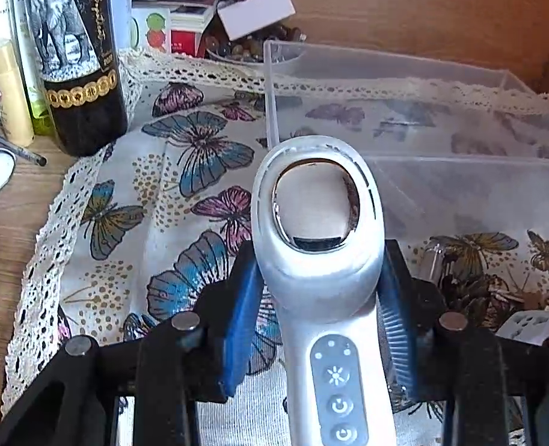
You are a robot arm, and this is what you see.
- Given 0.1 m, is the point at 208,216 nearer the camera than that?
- no
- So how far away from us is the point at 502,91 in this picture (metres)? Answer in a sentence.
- In camera coordinates, the point at 502,91 has a depth of 0.312 m.
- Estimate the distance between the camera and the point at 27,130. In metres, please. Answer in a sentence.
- Looking through the camera, the point at 27,130 is about 0.283 m away.
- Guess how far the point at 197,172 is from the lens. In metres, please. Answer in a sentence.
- Judging by eye, the point at 197,172 is 0.269 m from the camera.
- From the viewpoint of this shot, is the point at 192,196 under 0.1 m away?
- no
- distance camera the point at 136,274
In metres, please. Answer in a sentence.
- From the viewpoint of this photo, the point at 136,274 is 0.202 m away.
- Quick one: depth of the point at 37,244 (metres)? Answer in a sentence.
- Measured from the camera, the point at 37,244 is 0.217 m away.
